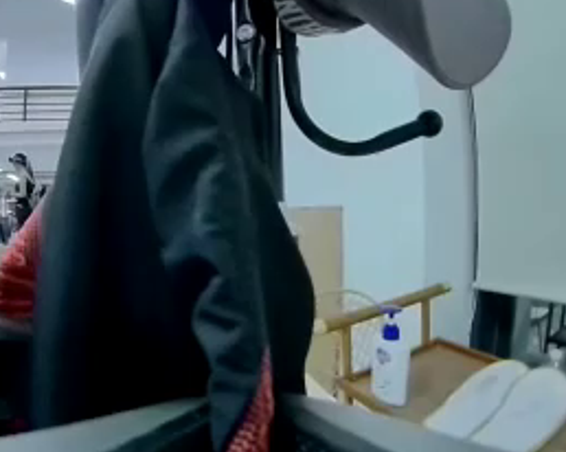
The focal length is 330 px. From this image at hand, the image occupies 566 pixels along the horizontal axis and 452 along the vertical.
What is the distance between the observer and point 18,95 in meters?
5.339

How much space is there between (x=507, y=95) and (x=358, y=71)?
17.85 inches

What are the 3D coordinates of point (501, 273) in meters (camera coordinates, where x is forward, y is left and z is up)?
(0.835, -0.606, -0.129)

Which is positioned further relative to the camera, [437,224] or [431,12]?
[437,224]

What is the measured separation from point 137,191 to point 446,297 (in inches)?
36.56

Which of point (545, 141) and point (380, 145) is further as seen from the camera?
point (545, 141)

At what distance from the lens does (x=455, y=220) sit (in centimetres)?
86.3

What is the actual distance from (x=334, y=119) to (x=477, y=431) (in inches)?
39.44

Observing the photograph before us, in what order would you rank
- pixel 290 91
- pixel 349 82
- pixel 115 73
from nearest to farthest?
pixel 115 73
pixel 290 91
pixel 349 82

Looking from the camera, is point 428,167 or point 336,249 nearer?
point 428,167

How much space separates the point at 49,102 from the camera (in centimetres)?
565.1

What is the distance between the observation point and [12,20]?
4.203 meters

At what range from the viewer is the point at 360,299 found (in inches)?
40.69

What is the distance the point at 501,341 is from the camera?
3.266 ft

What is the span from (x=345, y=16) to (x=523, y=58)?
860 millimetres

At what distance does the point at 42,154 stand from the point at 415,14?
7.504 metres

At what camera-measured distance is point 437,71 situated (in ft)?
0.433

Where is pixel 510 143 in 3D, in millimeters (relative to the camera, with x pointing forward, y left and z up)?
(787, -607, 217)

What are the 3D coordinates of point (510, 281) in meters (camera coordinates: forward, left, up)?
(0.812, -0.620, -0.150)

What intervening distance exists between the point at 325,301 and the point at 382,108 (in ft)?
2.286

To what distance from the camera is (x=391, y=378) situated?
0.530 metres

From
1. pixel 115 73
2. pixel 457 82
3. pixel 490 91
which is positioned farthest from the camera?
pixel 490 91

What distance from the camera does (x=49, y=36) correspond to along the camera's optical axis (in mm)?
4996
